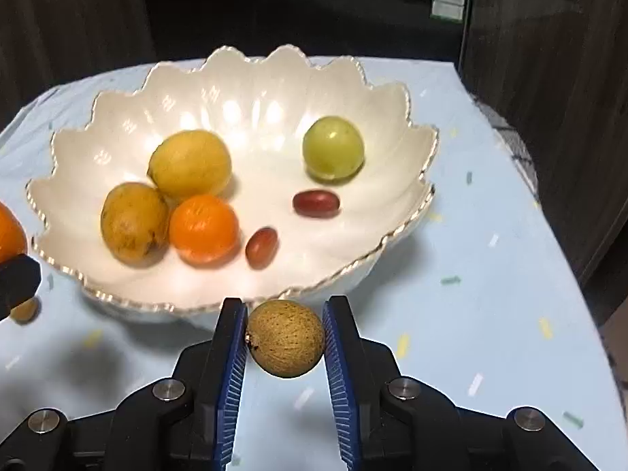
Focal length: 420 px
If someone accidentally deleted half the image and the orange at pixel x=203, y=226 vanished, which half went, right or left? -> Left.
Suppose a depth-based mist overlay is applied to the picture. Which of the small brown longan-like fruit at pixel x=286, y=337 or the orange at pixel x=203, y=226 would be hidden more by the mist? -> The orange.
